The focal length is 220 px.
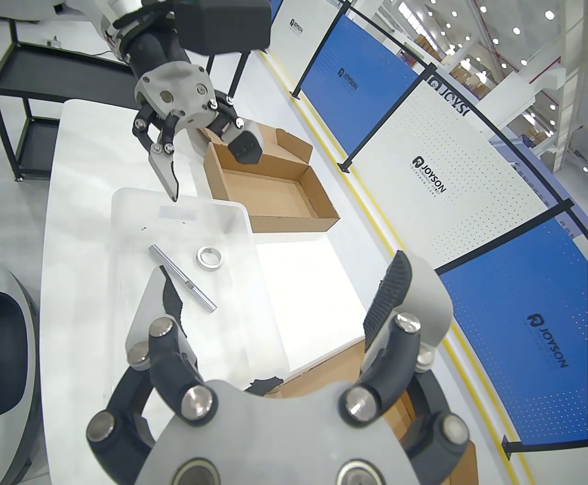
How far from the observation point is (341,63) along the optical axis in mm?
2069

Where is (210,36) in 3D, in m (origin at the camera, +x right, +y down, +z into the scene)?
(-0.051, -0.134, 0.139)

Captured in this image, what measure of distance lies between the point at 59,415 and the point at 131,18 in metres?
0.399

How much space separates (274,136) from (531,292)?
5.851 ft

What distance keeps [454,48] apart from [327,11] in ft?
13.093

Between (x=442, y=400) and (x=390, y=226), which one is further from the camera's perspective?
(x=390, y=226)

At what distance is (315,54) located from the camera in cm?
227.3

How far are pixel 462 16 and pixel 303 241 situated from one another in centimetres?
600.1

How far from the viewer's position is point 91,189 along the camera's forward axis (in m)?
0.361

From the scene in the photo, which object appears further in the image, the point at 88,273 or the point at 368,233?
the point at 368,233

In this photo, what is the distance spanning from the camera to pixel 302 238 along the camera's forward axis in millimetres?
571

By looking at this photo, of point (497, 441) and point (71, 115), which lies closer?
point (71, 115)

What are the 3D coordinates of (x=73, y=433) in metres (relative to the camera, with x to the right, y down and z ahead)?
(-0.229, 0.207, 0.212)

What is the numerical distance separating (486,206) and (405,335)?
1899 millimetres

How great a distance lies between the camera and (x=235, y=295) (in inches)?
15.67

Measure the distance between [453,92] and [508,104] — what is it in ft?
12.202

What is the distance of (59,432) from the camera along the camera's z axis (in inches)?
8.09

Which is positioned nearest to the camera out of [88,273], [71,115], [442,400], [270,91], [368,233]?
[442,400]

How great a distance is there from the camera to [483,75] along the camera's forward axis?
12.944 ft

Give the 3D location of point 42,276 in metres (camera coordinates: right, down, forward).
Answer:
(-0.318, 0.047, 0.269)

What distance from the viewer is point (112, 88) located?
538mm

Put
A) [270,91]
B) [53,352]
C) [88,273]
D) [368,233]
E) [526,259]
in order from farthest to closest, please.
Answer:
[270,91], [368,233], [526,259], [88,273], [53,352]

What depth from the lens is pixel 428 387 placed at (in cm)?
7.3
